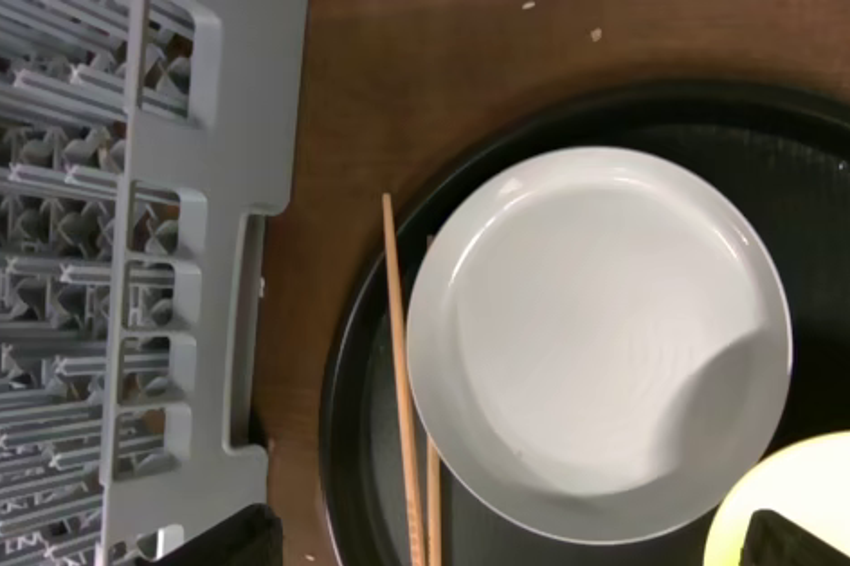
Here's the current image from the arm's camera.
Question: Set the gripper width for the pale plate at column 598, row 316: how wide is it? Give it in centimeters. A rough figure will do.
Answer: Approximately 19cm.

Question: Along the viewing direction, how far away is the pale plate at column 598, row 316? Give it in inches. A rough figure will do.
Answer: Approximately 11in.

